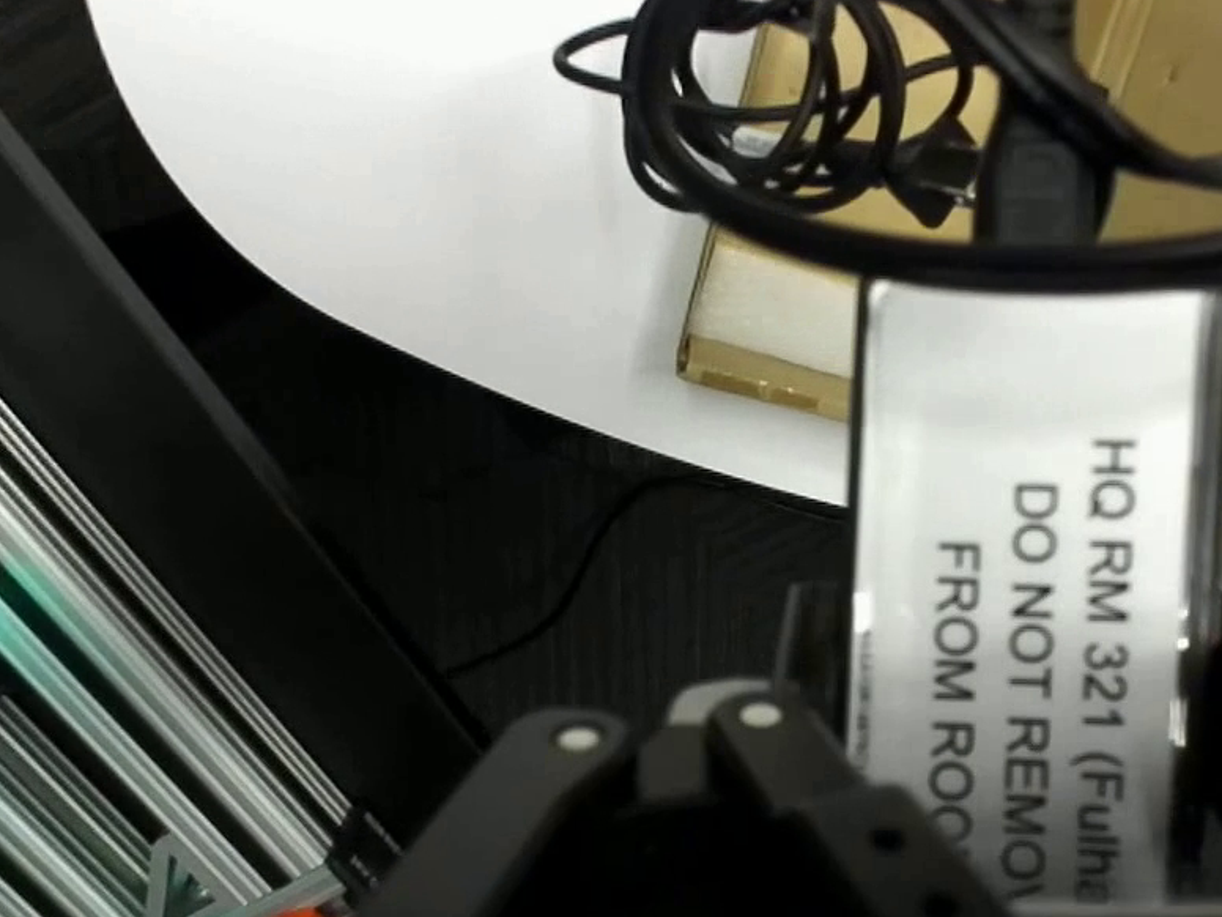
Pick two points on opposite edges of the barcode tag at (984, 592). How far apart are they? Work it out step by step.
True span ≈ 4.3 cm
Opposite edges: (854, 588), (1213, 600)
Span in pixels = √((1213 - 854)² + (600 - 588)²) = 359 px
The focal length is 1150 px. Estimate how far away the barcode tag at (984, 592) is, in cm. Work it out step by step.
Depth = focal length · true span / span in pixels = 1150 · 4.3 / 359 = 13.8 cm
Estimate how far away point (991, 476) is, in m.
0.142
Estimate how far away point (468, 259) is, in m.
0.474
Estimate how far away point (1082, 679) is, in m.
0.141
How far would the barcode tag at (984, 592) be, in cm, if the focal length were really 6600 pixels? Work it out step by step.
Depth = focal length · true span / span in pixels = 6600 · 4.3 / 359 = 79.1 cm
